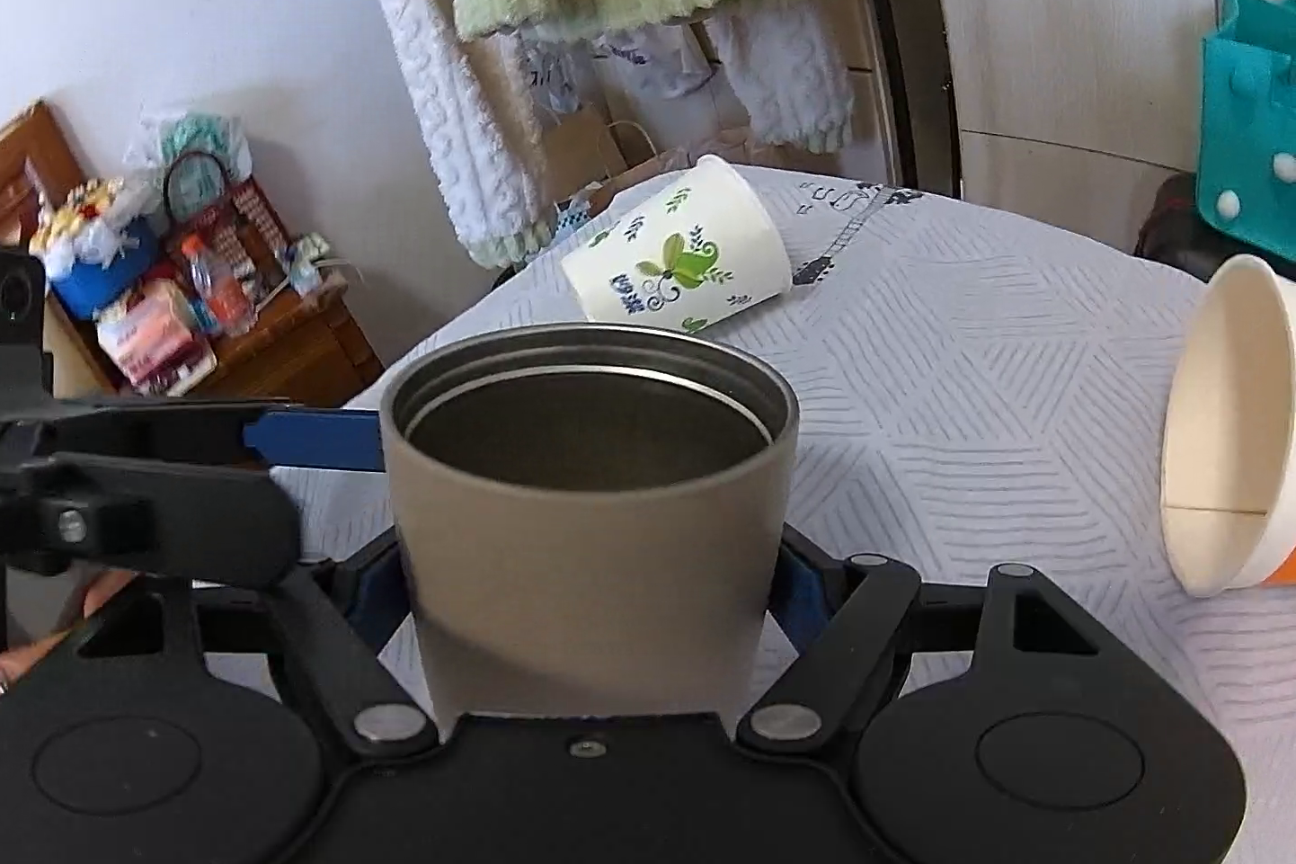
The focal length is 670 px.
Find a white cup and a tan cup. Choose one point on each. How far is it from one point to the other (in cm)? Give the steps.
White cup: pixel (699, 252), depth: about 24.9 cm
Tan cup: pixel (559, 592), depth: about 8.6 cm
Offset across the image: about 9.0 cm
Depth offset = 24.9 - 8.6 = 16.3 cm
Straight-line distance = sqrt(offset across the image^2 + depth offset^2) = sqrt(9.0^2 + 16.3^2) = 18.6 cm
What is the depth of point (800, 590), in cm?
10.3
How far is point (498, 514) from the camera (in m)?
0.083
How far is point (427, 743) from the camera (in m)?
0.053
